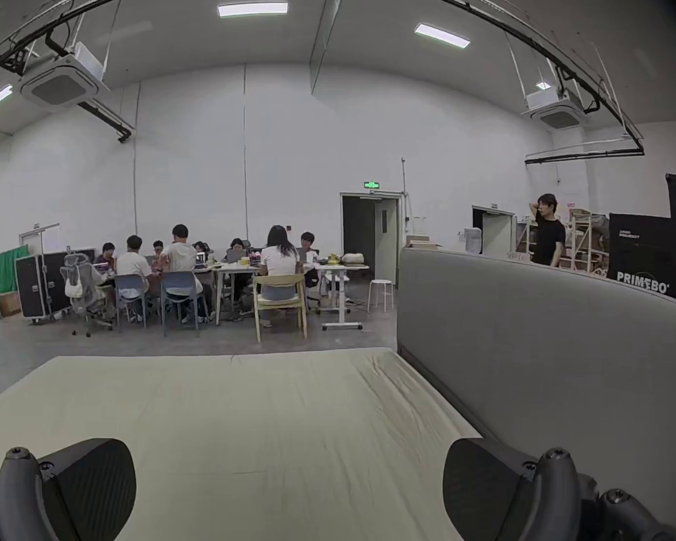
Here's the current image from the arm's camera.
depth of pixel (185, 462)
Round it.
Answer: 0.5 metres
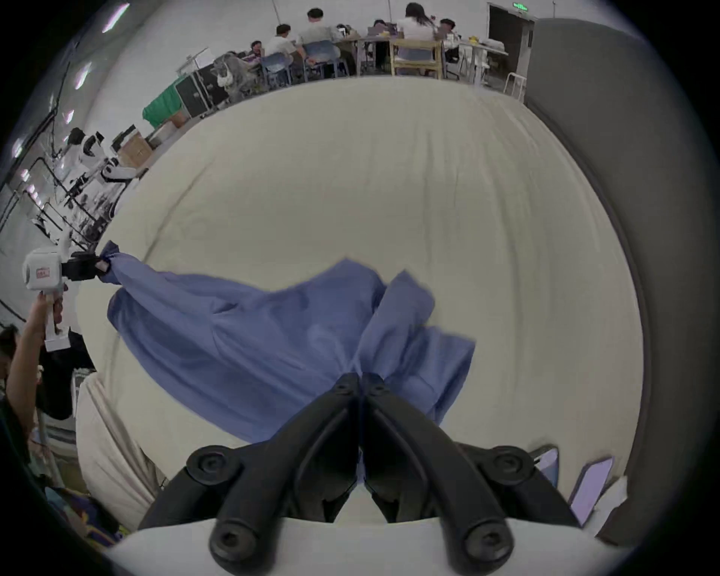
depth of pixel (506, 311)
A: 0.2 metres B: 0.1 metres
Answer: A
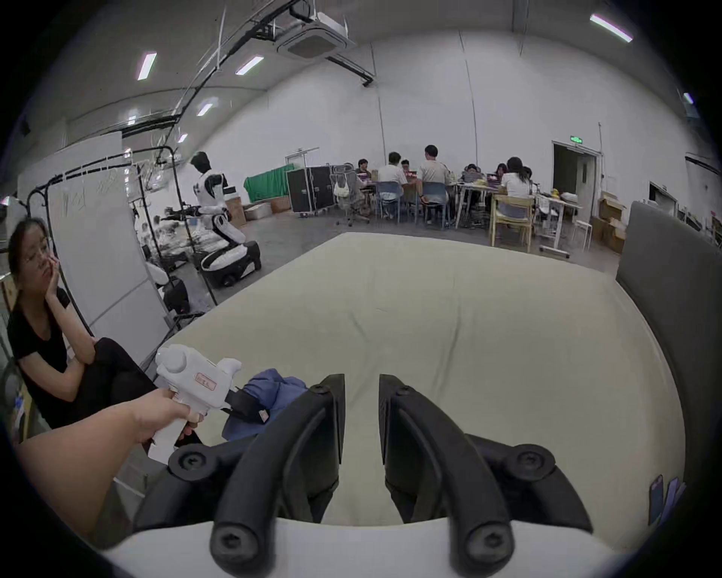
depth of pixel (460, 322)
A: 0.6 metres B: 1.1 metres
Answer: A
